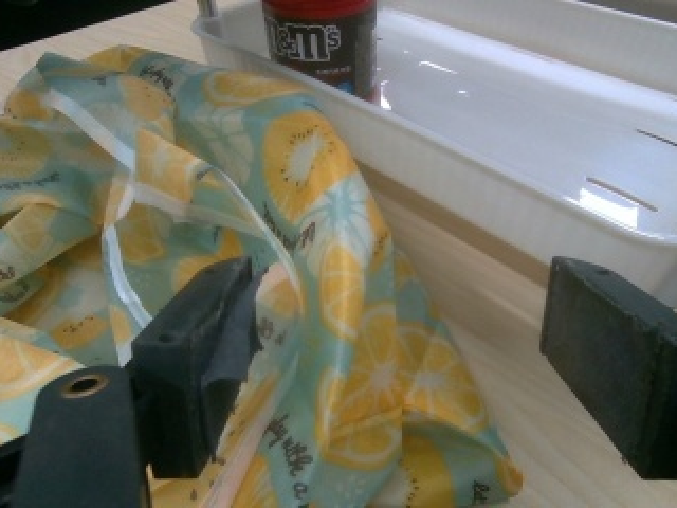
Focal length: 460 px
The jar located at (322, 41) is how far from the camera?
Approximately 0.25 m
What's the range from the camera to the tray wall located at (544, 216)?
Approximately 0.18 m
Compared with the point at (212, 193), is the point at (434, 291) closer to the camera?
No
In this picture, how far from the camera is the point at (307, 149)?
Approximately 0.16 m
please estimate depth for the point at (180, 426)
Approximately 0.07 m
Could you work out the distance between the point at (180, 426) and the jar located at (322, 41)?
Approximately 0.23 m
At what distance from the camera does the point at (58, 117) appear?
Approximately 0.22 m
